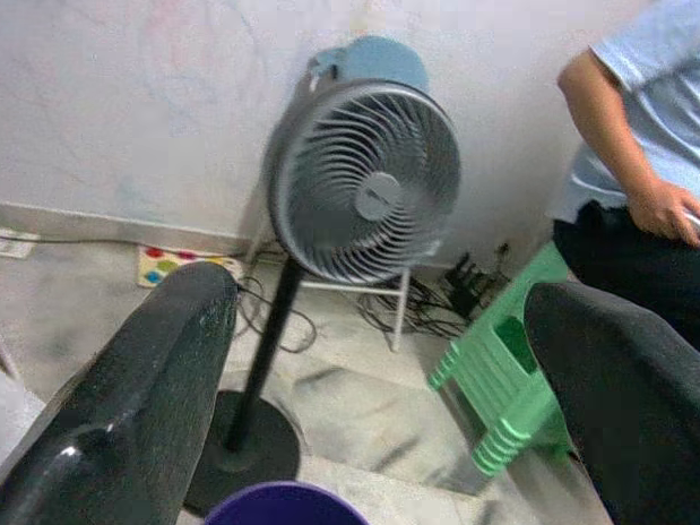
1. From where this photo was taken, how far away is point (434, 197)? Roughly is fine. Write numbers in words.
Sixty centimetres
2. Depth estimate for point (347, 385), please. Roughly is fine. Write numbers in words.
One hundred twenty-one centimetres
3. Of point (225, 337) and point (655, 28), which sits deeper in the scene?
Point (655, 28)
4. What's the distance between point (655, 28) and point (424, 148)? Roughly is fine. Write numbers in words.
Sixty-four centimetres
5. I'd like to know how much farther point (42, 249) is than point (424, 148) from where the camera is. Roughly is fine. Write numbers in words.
Sixty-two centimetres
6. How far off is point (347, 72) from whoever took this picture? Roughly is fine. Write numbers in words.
One hundred nineteen centimetres
